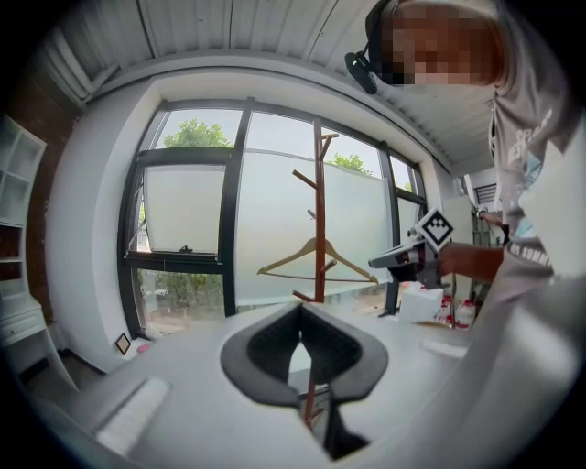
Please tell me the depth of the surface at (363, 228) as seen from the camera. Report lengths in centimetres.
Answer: About 130.6 centimetres.
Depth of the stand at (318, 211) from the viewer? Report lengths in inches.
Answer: About 17.7 inches.
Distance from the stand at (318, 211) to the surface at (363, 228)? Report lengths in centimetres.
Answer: About 105.3 centimetres.
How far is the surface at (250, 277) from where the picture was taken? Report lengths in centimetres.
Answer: About 99.4 centimetres.
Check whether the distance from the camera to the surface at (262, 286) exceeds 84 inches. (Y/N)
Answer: N.
